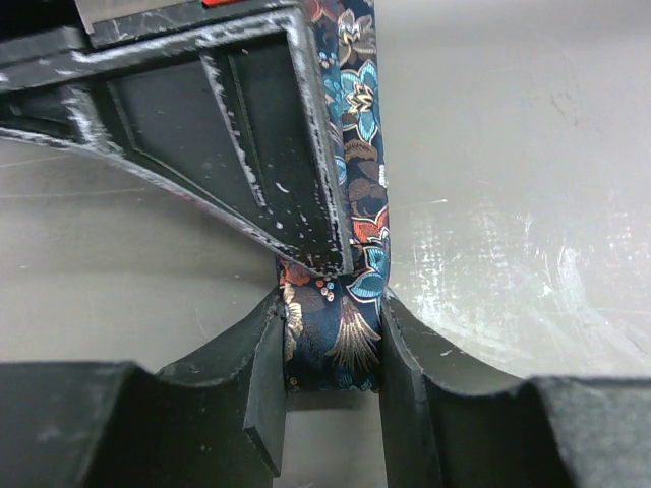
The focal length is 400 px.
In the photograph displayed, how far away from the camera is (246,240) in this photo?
0.518 feet

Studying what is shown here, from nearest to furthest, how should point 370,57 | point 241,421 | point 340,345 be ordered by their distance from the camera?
point 241,421 < point 340,345 < point 370,57

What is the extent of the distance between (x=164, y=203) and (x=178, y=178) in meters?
0.068

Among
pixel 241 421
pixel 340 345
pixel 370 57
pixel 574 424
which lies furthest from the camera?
pixel 370 57

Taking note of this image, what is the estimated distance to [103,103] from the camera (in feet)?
0.296

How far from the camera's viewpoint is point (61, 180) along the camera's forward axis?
0.165 m

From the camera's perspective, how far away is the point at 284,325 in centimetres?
12.0

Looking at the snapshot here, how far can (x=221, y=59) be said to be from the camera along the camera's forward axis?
0.272 feet

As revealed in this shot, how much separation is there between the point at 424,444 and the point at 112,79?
0.320 ft

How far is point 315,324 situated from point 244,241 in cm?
5.4

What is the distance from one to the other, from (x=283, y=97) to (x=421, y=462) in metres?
0.079

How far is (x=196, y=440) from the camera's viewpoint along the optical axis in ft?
0.184

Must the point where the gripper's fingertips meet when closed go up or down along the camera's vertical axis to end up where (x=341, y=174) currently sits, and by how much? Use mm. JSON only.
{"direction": "up", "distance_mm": 42}

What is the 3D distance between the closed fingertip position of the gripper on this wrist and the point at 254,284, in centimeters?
3.0

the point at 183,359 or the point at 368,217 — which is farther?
the point at 368,217

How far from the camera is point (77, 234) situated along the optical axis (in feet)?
0.519

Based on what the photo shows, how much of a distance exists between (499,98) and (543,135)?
0.085ft

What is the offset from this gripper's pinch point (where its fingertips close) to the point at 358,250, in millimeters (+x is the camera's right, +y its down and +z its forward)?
(8, -17, -24)

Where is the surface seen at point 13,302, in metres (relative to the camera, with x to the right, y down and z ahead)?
(-0.121, 0.022, 0.150)

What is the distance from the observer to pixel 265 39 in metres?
0.081

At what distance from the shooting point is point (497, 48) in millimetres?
189

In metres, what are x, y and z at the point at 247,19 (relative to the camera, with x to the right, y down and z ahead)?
(-0.016, -0.044, 0.077)

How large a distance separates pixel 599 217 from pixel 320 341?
12.8 cm

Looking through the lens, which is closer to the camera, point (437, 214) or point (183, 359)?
point (183, 359)

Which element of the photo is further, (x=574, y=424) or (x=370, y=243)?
(x=370, y=243)

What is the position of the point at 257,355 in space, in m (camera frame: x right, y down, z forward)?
(-0.016, 0.024, 0.085)

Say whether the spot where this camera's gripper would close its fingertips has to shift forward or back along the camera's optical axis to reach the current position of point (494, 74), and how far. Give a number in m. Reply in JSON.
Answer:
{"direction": "forward", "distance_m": 0.034}
